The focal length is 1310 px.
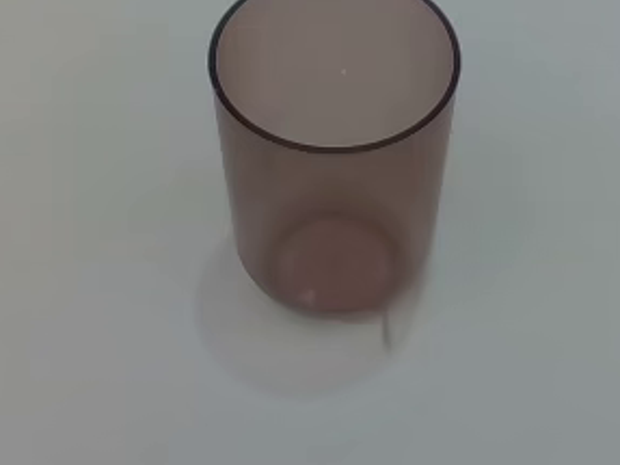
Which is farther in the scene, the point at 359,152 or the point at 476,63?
the point at 476,63

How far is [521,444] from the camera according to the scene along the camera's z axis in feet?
1.18

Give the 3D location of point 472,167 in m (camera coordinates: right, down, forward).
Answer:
(0.052, -0.021, 0.419)

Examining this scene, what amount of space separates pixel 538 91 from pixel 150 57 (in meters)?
0.13

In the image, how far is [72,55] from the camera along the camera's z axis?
1.490 feet

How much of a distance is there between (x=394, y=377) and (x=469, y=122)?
0.10 metres

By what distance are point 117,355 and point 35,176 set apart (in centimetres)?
7.5

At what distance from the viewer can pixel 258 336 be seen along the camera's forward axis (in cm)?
38.1

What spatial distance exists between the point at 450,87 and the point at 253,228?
71 millimetres

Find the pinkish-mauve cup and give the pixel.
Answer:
[333, 145]

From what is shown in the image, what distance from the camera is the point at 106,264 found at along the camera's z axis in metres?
0.40

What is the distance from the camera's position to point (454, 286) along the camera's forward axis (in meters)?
0.39

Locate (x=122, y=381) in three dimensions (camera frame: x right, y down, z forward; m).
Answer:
(-0.053, 0.042, 0.373)

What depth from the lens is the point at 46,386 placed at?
373 mm

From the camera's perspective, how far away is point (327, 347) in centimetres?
37.9

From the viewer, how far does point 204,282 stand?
393mm
